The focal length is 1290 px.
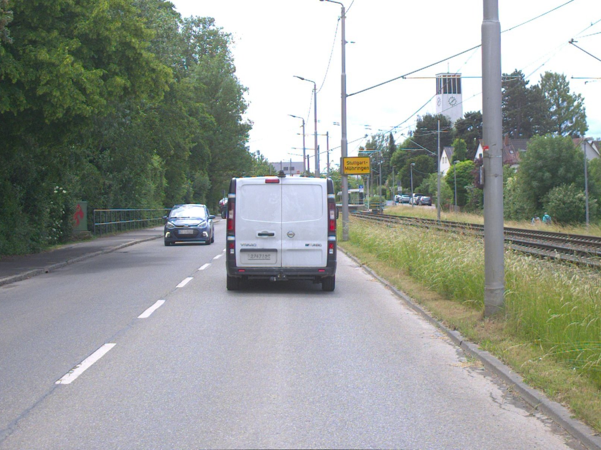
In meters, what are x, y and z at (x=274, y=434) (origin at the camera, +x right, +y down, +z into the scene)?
(-0.18, 1.40, 8.68)

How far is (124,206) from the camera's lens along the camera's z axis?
219 feet

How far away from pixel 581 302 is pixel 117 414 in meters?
4.94

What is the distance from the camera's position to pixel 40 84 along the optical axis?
98.8ft

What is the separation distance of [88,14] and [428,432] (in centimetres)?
2557

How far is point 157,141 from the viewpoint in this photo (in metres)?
61.7

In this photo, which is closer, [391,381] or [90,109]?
[391,381]

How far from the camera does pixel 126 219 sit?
2537 inches

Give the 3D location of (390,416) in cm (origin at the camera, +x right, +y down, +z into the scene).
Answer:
(65, 139, 938)

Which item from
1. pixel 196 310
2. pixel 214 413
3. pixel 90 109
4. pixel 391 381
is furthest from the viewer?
pixel 90 109

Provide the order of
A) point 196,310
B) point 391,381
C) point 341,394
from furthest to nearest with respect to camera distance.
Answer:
point 196,310 → point 391,381 → point 341,394

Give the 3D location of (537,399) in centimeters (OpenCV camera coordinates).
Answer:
(186, 136, 1010)

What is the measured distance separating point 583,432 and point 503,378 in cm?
287

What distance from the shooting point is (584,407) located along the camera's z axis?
9337mm

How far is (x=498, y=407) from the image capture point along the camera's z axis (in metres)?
9.99

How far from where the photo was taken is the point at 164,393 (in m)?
10.4

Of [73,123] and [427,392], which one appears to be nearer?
[427,392]

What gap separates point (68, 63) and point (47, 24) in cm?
175

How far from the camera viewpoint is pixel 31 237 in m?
38.6

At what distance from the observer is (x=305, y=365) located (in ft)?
40.0

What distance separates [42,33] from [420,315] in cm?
1666

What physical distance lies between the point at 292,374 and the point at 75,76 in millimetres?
19825

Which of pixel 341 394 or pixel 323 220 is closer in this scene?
pixel 341 394
